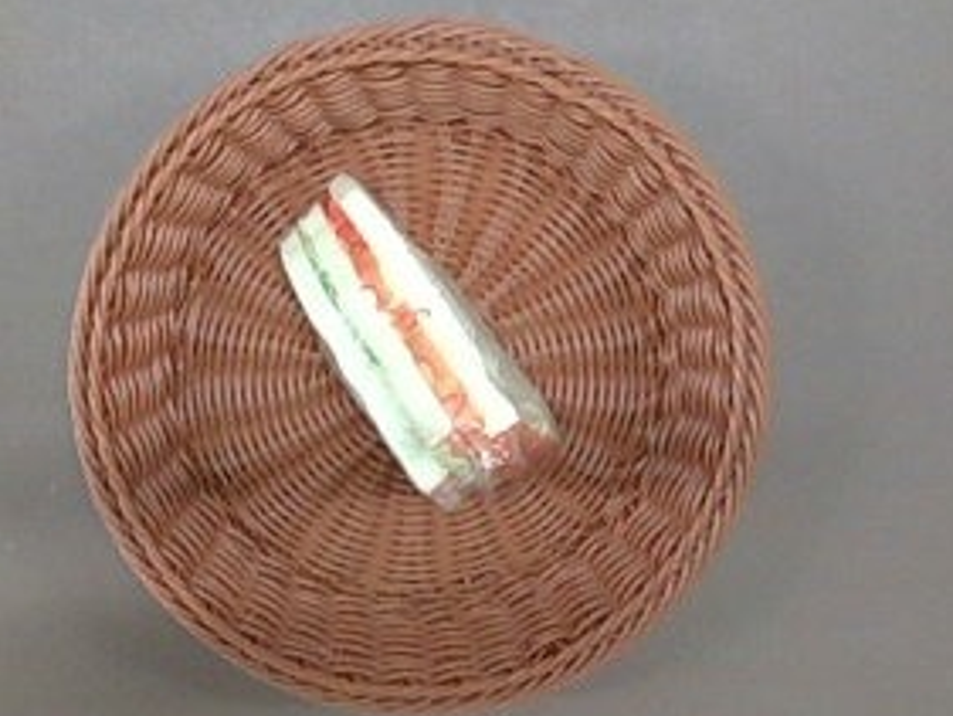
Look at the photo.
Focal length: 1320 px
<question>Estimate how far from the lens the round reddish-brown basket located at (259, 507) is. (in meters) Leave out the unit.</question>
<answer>0.603</answer>
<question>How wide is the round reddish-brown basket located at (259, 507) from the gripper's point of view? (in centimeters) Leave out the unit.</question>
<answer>29.0</answer>
